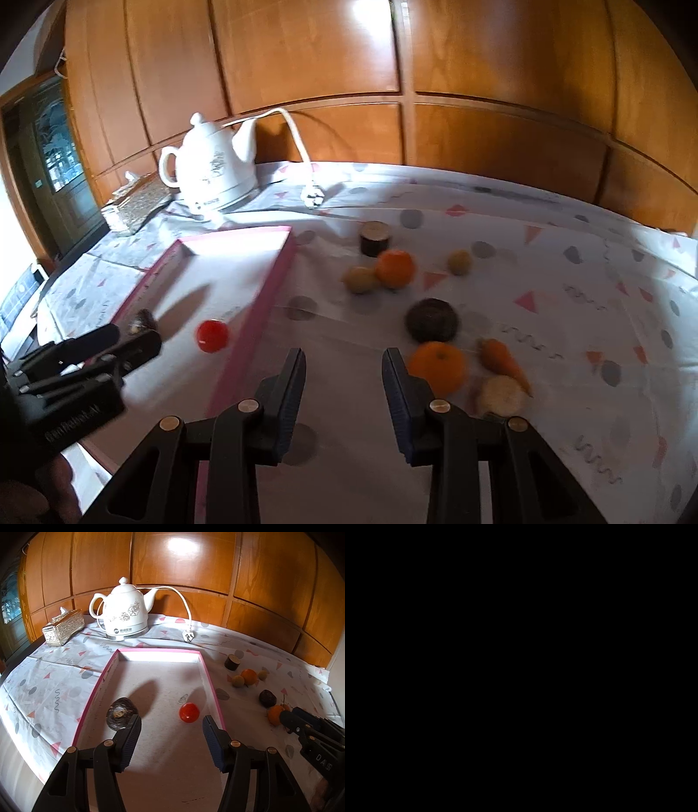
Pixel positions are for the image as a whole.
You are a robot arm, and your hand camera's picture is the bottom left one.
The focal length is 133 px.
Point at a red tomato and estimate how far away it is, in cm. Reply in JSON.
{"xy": [188, 712], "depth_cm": 17.5}
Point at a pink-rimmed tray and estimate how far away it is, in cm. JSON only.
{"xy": [210, 688], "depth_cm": 20.8}
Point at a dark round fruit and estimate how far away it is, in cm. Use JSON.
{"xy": [121, 713], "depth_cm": 16.0}
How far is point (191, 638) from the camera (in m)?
0.39
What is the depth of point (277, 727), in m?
0.19
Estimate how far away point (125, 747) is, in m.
0.07
